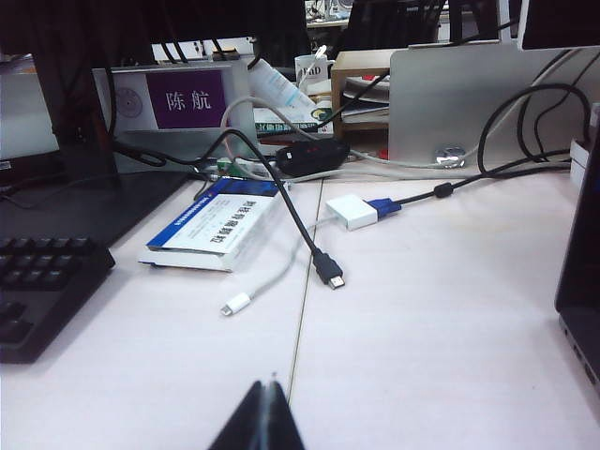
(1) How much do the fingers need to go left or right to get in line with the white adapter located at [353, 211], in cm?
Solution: 6 cm to the right
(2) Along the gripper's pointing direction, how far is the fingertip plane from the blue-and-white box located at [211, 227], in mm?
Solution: about 333 mm
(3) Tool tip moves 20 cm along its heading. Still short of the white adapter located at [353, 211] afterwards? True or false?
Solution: true
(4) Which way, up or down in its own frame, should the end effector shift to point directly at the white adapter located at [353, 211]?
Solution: down
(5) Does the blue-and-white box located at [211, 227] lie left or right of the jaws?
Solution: left
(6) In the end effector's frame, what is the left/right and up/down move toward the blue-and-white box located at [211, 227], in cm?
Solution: 10 cm to the left, then 14 cm down
